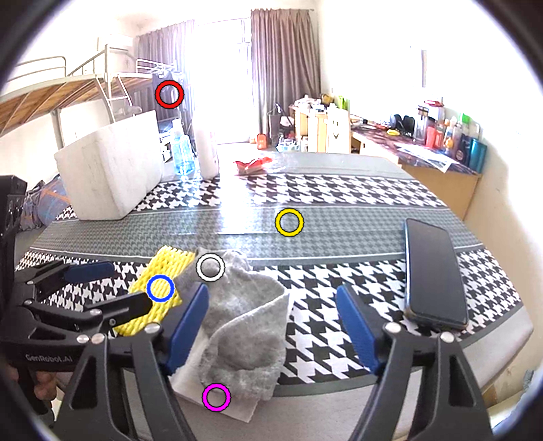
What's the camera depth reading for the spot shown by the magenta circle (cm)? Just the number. 9.9
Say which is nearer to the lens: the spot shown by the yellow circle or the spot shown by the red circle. spot shown by the yellow circle
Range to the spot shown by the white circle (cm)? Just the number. 15.7
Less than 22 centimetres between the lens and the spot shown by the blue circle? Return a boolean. true
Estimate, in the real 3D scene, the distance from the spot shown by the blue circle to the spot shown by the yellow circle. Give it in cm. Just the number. 17.1
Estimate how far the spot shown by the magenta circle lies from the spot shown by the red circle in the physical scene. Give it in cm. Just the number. 419.2
